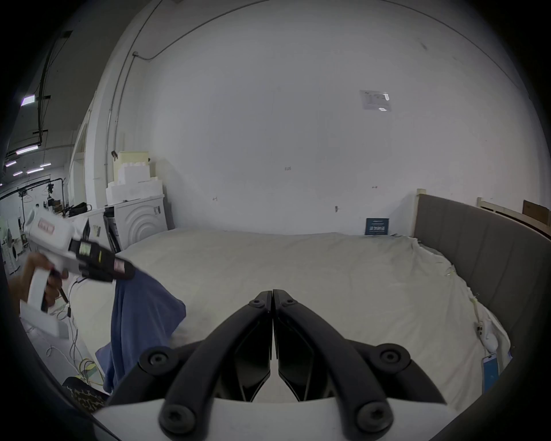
the depth at the surface at (252, 239)? (in metres)
Answer:
1.059 m.
Using depth, how far is the surface at (159, 164) from the surface at (211, 176)? (in metres)
Answer:
0.800 m.
The surface at (407, 201) is how far from the camera? (in metres)
Answer:
0.918 m.
Please identify which of the surface at (211, 176) and the surface at (297, 188) is nearest the camera.
Answer:
The surface at (297, 188).
Camera distance of the surface at (159, 164)? (in metres)
Answer:
1.458 m.
Distance, the surface at (297, 188) to the surface at (252, 239)? (in metres)
Answer:
0.470 m.
Tell me the distance from the viewpoint to the surface at (354, 208). (in metres)
Answer:
1.051 m.
